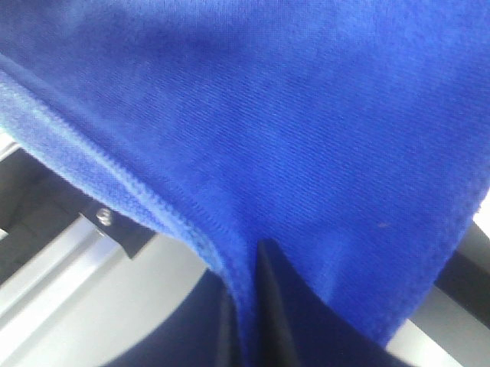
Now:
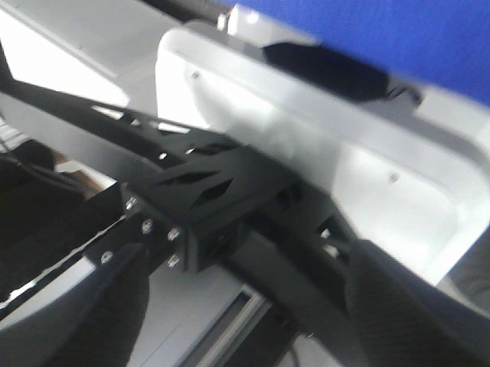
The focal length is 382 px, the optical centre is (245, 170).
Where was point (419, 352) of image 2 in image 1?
on the gripper
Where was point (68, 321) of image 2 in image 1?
on the gripper
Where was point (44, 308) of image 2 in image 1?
on the gripper
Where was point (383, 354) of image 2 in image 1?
on the gripper
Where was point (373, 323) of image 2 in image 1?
on the gripper
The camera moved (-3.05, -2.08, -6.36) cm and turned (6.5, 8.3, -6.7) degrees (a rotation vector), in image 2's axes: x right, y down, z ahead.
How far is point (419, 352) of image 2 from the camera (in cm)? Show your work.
Match in image 1: it moves with the camera, so can't triangulate
Estimated depth ≈ 7.8 cm
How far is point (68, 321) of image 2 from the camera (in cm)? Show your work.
Match in image 1: it moves with the camera, so can't triangulate
Estimated depth ≈ 7.4 cm
